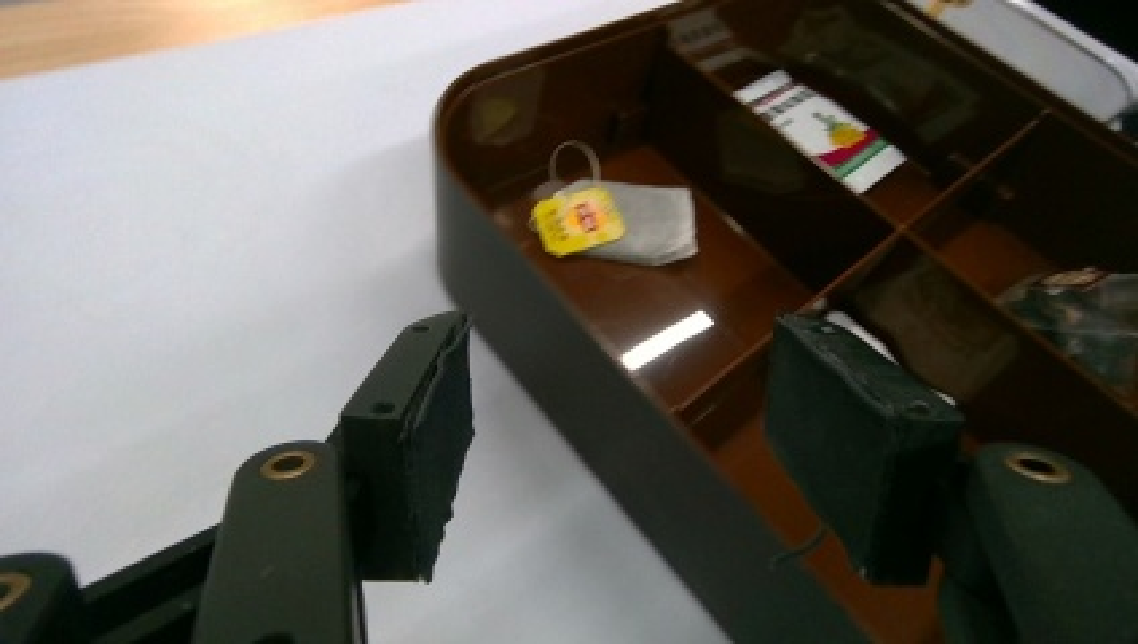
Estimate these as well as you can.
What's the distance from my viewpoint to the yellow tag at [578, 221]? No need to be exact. 23 cm
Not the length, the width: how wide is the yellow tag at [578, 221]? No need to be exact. 3 cm
